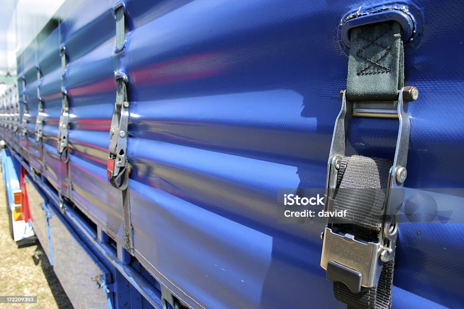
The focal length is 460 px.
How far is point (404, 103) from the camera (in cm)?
32.5
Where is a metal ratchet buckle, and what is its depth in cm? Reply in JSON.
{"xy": [347, 246], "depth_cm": 33.0}
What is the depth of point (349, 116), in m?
0.35
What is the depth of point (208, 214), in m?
0.52
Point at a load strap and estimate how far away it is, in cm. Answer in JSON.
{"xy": [120, 155], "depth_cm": 67.7}
